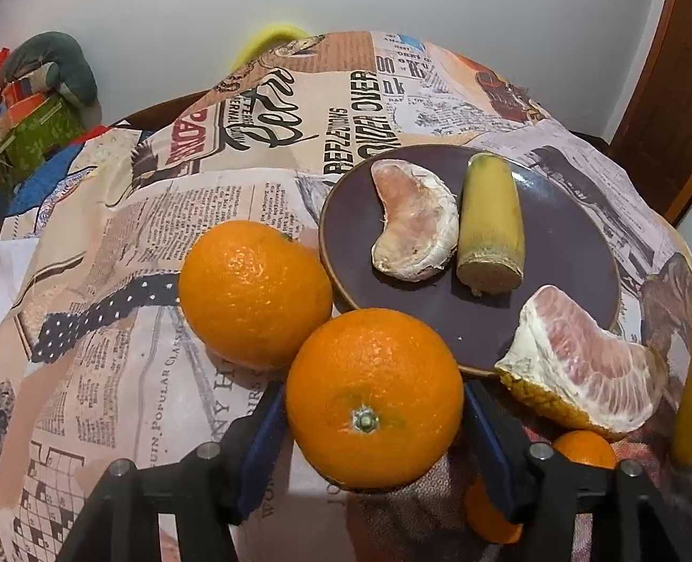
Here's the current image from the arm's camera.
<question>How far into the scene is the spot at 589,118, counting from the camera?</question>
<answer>60 in</answer>
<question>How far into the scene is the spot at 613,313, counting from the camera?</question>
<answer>6 in</answer>
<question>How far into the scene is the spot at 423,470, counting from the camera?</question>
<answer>4 in</answer>
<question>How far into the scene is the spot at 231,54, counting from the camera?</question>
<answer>43 in</answer>
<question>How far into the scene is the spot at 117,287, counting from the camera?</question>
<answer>7 in</answer>
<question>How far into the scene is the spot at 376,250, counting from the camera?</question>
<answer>7 in</answer>
